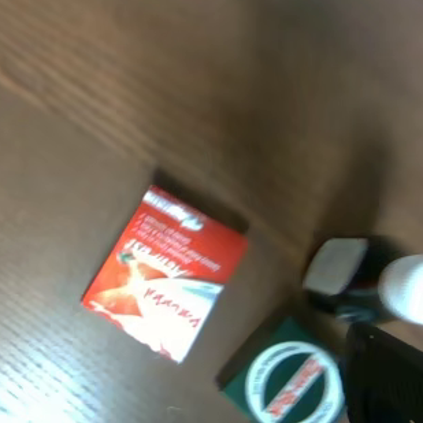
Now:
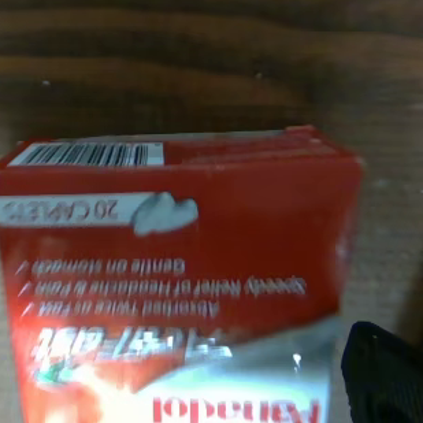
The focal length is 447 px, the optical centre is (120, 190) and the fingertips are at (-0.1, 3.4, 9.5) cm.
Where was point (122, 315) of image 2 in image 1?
[160, 248]
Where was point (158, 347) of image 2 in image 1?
[164, 266]
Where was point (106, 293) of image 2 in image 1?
[161, 238]
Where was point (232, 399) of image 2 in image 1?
[174, 300]
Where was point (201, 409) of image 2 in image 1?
[162, 300]
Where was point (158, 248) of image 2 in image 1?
[185, 232]
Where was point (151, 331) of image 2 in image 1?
[165, 259]
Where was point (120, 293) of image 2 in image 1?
[165, 240]
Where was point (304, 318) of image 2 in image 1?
[211, 280]
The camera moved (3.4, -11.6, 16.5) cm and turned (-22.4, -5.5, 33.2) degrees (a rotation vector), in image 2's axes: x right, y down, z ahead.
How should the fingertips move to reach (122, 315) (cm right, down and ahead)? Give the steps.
In image 1: (160, 248)
Lens distortion: small
With the camera's turn undone = (160, 248) rotated by (22.4, 5.5, -33.2) degrees = (179, 33)
Disparity in y = 33 - 315 = -282 px
Pixels from centre = 33 - 190 = -157 px
Depth = (focal length · move down - pixels from centre · move ahead) / disparity = (447 · (-11.6) - (-157) · 16.5) / (-282) = (-5185.2 - (-2590.5)) / (-282) = -2594.7 / (-282) = 9.2 cm
Right of the camera = (x - centre x) · depth / focal length = (122 - 120) · 9.2 / 447 = 0.0 cm
Down from the camera = (y - centre y) · depth / focal length = (315 - 190) · 9.2 / 447 = 2.6 cm
From the fingertips = (right, down, depth) - fingertips = (0.0, 2.6, 9.2) - (-0.1, 3.4, 9.5) = (0.1, -0.8, -0.3) cm
If I closed now, would that point be between the fingertips? yes
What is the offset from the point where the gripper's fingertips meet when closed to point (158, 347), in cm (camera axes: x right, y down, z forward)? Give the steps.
In image 1: (164, 266)
Lens distortion: small
With the camera's turn undone = (164, 266) rotated by (22.4, 5.5, -33.2) degrees = (192, 47)
Disparity in y = 47 - 347 = -300 px
Pixels from centre = 47 - 190 = -143 px
Depth = (focal length · move down - pixels from centre · move ahead) / disparity = (447 · (-11.6) - (-143) · 16.5) / (-300) = (-5185.2 - (-2359.5)) / (-300) = -2825.7 / (-300) = 9.4 cm
Right of the camera = (x - centre x) · depth / focal length = (158 - 120) · 9.4 / 447 = 0.8 cm
Down from the camera = (y - centre y) · depth / focal length = (347 - 190) · 9.4 / 447 = 3.3 cm
From the fingertips = (right, down, depth) - fingertips = (0.8, 3.3, 9.4) - (-0.1, 3.4, 9.5) = (0.9, -0.1, -0.1) cm
If I closed now, would that point be between the fingertips? yes
